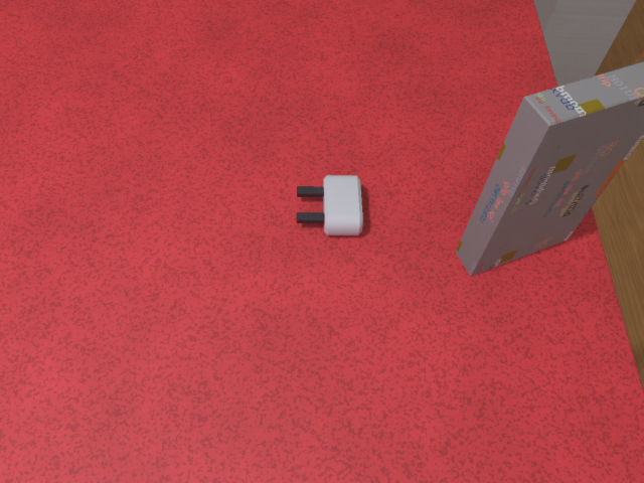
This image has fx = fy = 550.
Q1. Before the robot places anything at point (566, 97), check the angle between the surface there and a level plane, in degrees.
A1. 0°

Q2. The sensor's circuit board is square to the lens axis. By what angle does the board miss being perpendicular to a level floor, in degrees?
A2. 57°

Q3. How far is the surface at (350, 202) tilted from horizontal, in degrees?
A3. 0°

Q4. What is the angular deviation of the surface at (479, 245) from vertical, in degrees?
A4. 0°

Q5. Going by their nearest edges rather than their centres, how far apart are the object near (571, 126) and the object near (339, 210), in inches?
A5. 2.5 inches

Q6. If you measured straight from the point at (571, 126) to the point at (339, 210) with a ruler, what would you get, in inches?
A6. 5.9 inches

